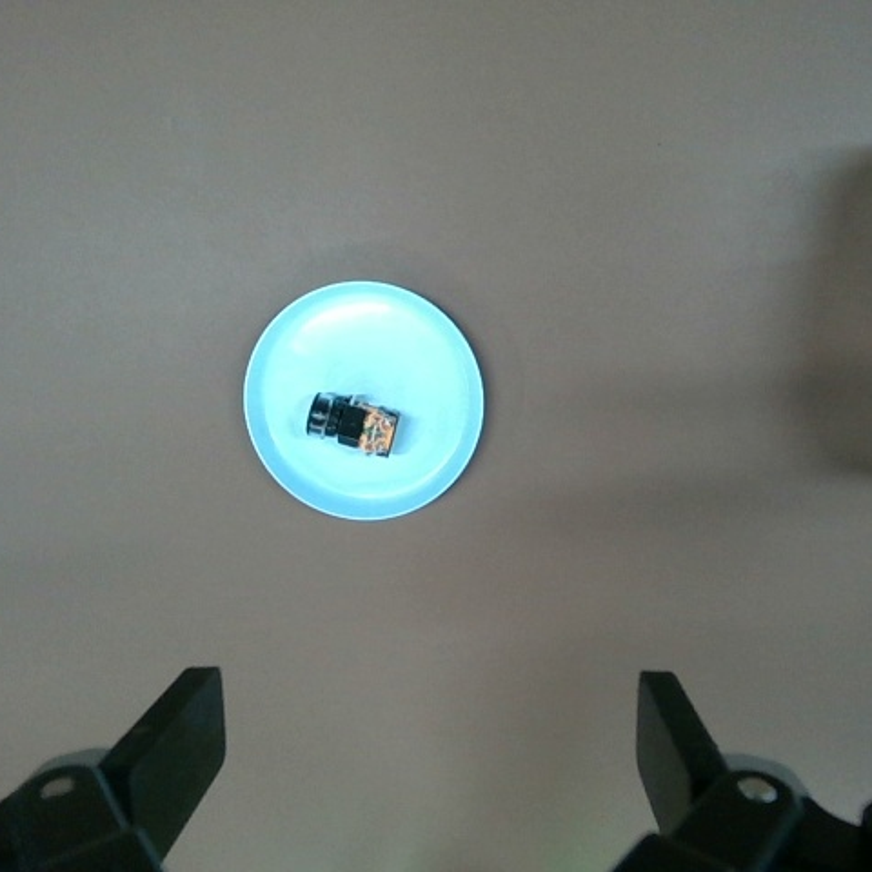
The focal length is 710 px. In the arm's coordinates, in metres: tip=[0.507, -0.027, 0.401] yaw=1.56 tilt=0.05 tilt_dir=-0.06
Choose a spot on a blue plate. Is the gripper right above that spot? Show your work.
Blue plate: at (435, 355)
Spot straight below the gripper: (463, 453)
Gap right in the image ≈ -0.021 m
Gap up in the image ≈ 0.076 m
Image right, in the arm's axes = (cos(yaw), sin(yaw)) = (cos(1.56), sin(1.56)) = (0.011, 1.000)
Image up, in the arm's axes = (-sin(yaw), cos(yaw)) = (-1.000, 0.011)
Move = gap right × image right + gap up × image up = -0.021 × (0.011, 1.000) + 0.076 × (-1.000, 0.011) = (-0.076, -0.020) m
Target = tip + move = (0.507, -0.027) + (-0.076, -0.020) = (0.431, -0.047) m
Length of the move = √((-0.076)² + (-0.020)²) = 0.079 m
Lined up (within 0.02 m)? 0.079 ≥ 0.02, so no
